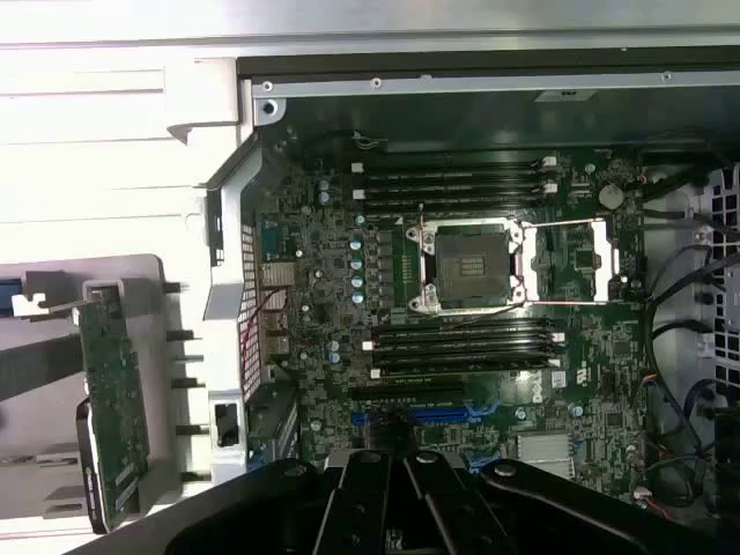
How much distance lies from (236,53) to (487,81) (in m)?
0.248

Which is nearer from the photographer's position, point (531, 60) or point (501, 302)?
point (531, 60)

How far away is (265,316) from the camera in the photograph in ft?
1.100

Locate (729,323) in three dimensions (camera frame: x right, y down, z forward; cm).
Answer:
(23.9, 2.7, 29.9)

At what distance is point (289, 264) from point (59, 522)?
29.7cm

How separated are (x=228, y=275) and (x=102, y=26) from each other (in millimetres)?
294

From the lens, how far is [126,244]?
1.224ft

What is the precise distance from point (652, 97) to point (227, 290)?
0.239 m

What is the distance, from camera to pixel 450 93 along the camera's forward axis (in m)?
0.211

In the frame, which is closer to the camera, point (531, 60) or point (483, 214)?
point (531, 60)

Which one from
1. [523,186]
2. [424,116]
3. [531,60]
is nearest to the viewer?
[531,60]

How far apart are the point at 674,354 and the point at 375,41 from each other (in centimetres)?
36.4

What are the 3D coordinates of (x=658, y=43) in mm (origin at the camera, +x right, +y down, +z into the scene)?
(241, -199, 375)

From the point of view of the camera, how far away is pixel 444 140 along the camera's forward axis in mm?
333

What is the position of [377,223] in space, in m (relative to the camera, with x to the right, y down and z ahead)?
(0.007, -0.046, 0.358)

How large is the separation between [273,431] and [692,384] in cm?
35.0

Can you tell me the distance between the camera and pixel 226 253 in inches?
8.77

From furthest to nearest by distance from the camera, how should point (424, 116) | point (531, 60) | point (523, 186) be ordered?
point (523, 186), point (424, 116), point (531, 60)

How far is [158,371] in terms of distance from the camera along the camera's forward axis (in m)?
0.370

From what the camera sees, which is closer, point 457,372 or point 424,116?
point 424,116

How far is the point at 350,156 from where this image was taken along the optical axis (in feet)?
1.137

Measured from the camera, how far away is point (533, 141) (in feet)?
1.122

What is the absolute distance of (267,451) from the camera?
25.2 centimetres
